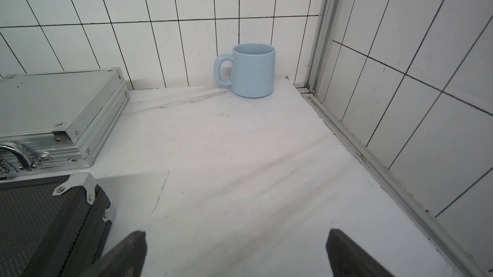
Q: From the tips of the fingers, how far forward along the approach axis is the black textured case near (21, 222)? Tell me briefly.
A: Roughly 1.2 inches.
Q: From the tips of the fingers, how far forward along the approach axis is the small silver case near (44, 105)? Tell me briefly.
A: Roughly 7.6 inches.
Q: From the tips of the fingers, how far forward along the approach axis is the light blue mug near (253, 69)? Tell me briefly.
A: Roughly 12.9 inches.
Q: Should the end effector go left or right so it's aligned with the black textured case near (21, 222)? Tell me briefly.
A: Left.
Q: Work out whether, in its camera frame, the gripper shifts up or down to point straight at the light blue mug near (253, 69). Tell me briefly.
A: Looks like up.
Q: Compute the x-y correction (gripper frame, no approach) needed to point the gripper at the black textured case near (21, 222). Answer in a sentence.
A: Move the gripper 6.3 inches left and 1.1 inches down.
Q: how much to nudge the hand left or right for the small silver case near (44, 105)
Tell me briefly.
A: About 11.0 inches left.
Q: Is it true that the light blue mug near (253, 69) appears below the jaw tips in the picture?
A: No.
